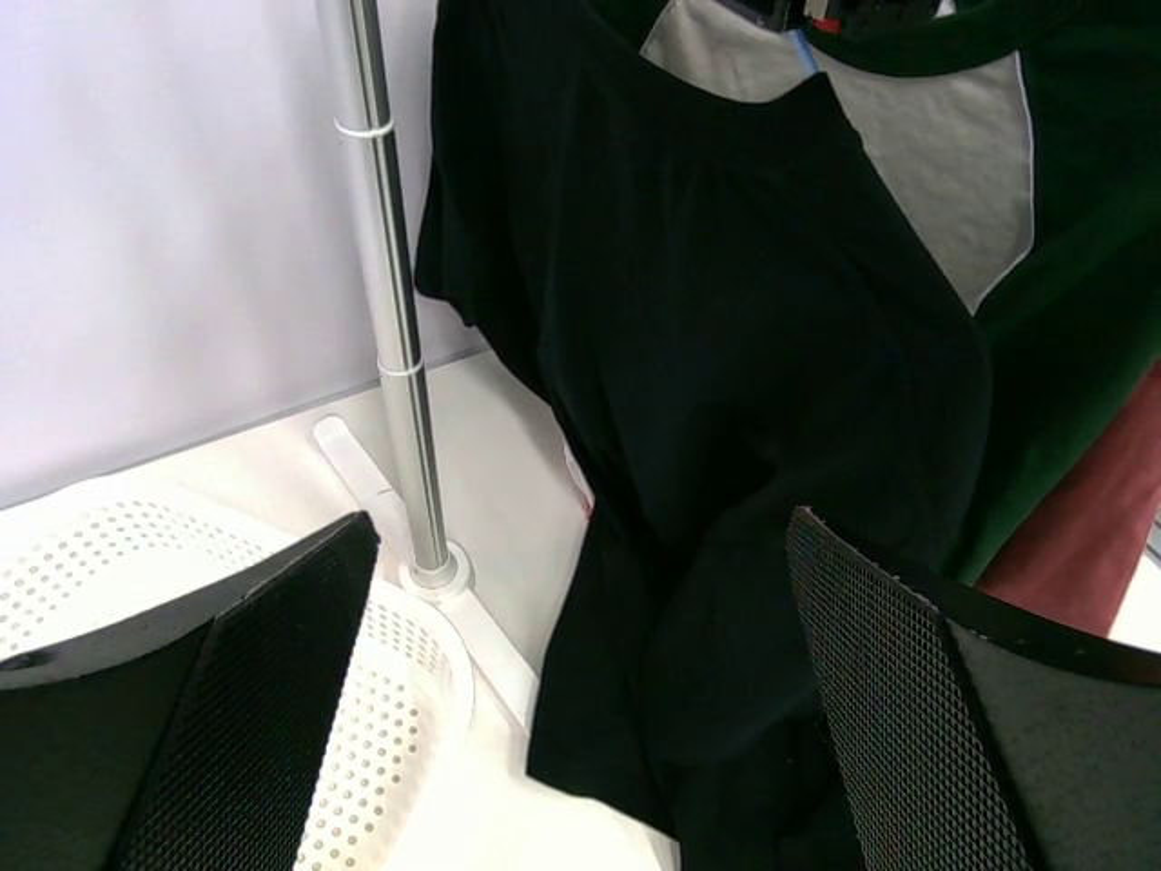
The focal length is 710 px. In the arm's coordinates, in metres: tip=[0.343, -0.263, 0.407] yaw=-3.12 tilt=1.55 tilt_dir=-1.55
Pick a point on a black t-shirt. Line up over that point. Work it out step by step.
Black t-shirt: at (762, 363)
Going straight down, the gripper lands at: (561, 844)
Gap right in the picture ≈ 0.083 m
Gap up in the picture ≈ 0.137 m
Picture right, in the arm's axes = (cos(yaw), sin(yaw)) = (cos(-3.12), sin(-3.12)) = (-1.000, -0.022)
Picture up, in the arm's axes = (-sin(yaw), cos(yaw)) = (0.022, -1.000)
Move = gap right × picture right + gap up × picture up = 0.083 × (-1.000, -0.022) + 0.137 × (0.022, -1.000) = (-0.080, -0.139) m
Goal = tip + move = (0.343, -0.263) + (-0.080, -0.139) = (0.263, -0.402) m
Distance to move = √((-0.080)² + (-0.139)²) = 0.160 m
Lined up to begin with (within 0.02 m)? 0.160 ≥ 0.02, so no
